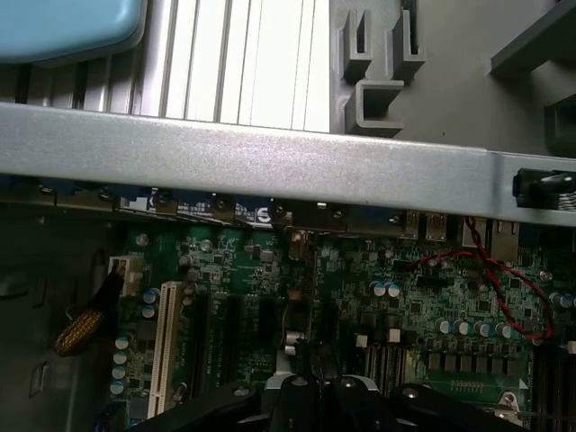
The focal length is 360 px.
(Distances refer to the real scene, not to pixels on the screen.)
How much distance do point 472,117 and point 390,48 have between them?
7.8 centimetres

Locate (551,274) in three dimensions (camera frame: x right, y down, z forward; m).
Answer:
(0.177, 0.037, 0.235)

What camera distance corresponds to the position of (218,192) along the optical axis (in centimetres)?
8.4

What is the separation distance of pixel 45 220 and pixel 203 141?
120mm

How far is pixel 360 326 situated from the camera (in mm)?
230

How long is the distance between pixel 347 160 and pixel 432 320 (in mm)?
188

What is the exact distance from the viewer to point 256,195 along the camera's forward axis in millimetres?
84

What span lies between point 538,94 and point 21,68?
37.8cm

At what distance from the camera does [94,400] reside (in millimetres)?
215

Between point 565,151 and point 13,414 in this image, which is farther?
point 565,151

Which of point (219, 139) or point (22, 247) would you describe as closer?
point (219, 139)

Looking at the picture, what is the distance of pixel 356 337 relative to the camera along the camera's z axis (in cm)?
21.4

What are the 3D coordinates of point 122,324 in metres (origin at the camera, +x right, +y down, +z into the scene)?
(-0.106, 0.067, 0.226)

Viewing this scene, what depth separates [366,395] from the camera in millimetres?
96

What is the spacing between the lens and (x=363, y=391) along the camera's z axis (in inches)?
3.88

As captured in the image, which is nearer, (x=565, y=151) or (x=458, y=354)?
(x=458, y=354)

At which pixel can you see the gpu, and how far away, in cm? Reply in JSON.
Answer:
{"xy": [225, 416], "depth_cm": 9.2}

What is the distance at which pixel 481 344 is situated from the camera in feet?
0.763
